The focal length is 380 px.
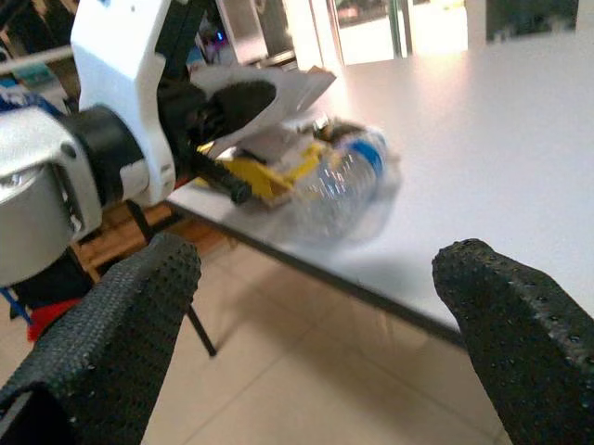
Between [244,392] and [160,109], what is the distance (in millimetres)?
901

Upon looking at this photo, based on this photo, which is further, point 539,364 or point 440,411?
point 440,411

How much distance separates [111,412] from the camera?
0.061 metres

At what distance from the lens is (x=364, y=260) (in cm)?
23.9

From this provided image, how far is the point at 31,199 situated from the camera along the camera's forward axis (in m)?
0.137

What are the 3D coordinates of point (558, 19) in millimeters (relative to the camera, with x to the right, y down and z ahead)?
(664, -502, 946)

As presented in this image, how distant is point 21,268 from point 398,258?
188 millimetres

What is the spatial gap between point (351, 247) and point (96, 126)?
165 mm

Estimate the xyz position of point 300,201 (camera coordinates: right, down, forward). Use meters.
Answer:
(0.004, -0.014, 0.297)

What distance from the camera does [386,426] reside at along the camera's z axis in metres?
0.799

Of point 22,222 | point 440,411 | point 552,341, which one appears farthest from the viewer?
point 440,411

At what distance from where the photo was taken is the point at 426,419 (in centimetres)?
79.4

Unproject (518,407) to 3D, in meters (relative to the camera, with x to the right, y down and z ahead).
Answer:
(0.042, 0.035, 0.070)

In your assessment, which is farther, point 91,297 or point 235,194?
point 235,194

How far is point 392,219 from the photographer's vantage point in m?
0.261

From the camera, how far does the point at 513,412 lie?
0.235ft

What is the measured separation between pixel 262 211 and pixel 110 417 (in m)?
0.271

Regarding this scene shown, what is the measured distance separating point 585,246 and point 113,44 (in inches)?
9.46

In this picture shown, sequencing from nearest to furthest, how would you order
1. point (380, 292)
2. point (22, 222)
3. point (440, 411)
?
1. point (22, 222)
2. point (380, 292)
3. point (440, 411)

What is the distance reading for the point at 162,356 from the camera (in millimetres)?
77

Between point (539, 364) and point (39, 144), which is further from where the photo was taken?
point (39, 144)

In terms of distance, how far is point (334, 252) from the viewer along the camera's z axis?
0.255m
